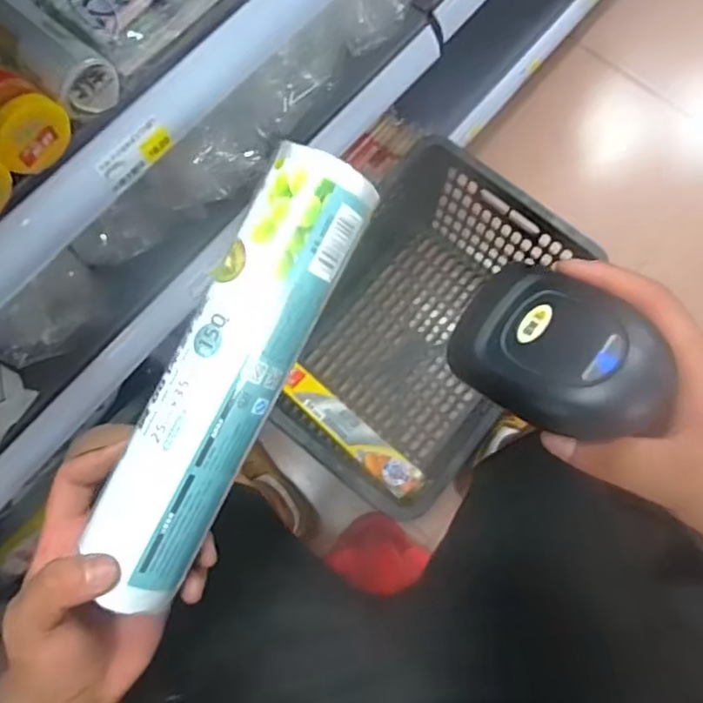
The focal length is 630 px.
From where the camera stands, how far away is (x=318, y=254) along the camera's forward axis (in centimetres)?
32.7

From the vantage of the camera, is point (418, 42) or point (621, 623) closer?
point (621, 623)

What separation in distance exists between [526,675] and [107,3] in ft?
1.909

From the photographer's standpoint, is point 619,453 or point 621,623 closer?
point 619,453

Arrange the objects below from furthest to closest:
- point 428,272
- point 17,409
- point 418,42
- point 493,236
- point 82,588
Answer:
point 428,272 > point 493,236 > point 418,42 > point 17,409 > point 82,588

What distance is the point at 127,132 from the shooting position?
1.510 feet

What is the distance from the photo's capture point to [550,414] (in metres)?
0.285

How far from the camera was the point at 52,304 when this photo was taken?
0.640 meters

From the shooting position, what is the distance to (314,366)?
113.6 cm

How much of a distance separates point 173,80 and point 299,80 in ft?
0.911

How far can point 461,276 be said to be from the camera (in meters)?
1.168

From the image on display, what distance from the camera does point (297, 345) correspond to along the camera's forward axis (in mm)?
337

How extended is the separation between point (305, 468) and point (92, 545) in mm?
826

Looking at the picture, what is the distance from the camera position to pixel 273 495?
944 millimetres

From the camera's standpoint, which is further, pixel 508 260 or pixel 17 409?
pixel 508 260

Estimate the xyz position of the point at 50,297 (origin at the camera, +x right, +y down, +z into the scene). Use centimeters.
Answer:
(-30.5, -5.5, 63.5)

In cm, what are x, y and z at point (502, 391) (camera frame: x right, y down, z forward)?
(6.9, 1.8, 28.9)

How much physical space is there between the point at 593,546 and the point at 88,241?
0.532 meters

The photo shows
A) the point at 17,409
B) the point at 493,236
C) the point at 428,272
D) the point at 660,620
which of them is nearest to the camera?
the point at 660,620

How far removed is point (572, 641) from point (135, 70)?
0.538 meters

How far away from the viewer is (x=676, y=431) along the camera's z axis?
0.905ft

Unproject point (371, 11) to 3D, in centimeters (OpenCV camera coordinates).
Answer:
(2.4, -39.2, 72.4)

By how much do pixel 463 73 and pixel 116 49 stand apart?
960mm
